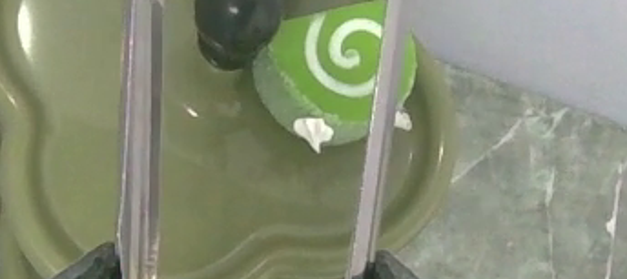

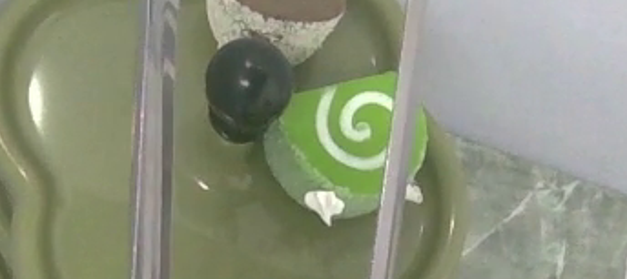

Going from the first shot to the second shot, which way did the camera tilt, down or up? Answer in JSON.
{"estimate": "up"}
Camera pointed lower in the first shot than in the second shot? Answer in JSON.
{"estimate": "yes"}
